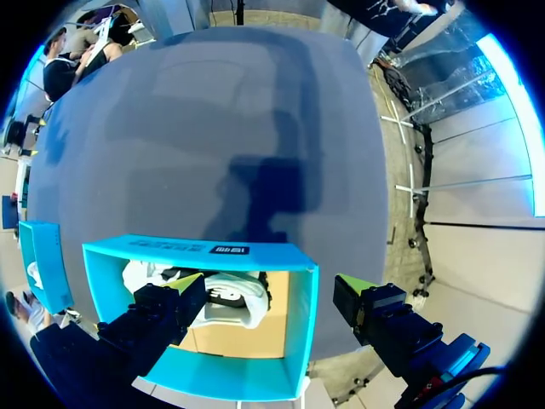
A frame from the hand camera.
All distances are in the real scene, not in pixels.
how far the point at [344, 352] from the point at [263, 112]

Approximately 0.638 metres.

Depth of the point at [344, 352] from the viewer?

Estimated at 0.350 metres.

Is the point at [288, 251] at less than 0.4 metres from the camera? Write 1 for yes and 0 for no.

1

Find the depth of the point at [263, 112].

About 0.339 metres from the camera.

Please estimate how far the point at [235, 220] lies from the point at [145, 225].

That's roughly 0.201 metres.

